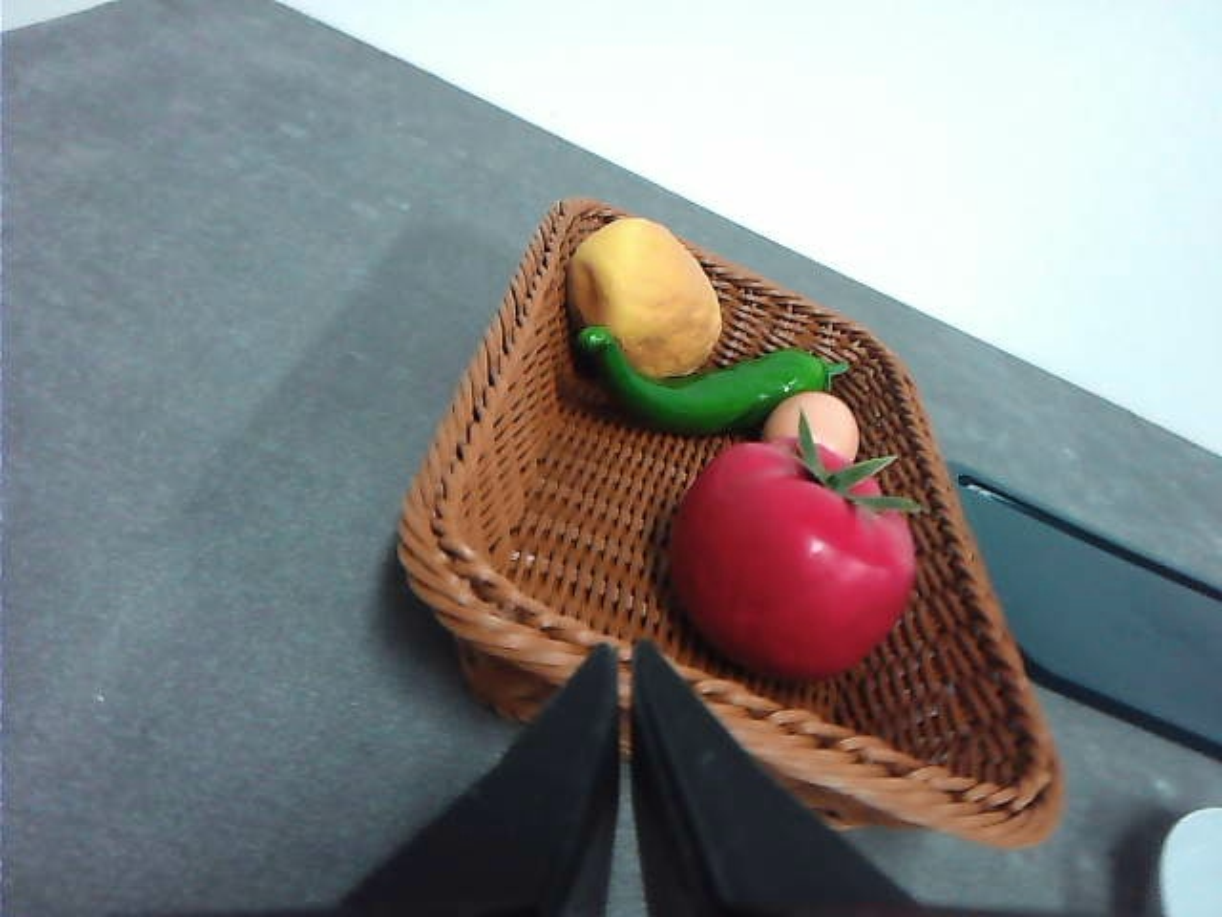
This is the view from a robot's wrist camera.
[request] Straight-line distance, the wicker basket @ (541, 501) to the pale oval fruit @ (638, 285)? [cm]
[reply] roughly 9.8 cm
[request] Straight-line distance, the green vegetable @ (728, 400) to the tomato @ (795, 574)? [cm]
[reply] roughly 15.4 cm
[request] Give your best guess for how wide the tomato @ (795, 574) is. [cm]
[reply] roughly 7.5 cm
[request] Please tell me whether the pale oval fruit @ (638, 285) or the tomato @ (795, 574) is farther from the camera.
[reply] the pale oval fruit
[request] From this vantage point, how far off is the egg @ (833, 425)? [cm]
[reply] roughly 38.9 cm
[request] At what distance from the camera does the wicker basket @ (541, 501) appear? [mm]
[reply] roughly 320 mm
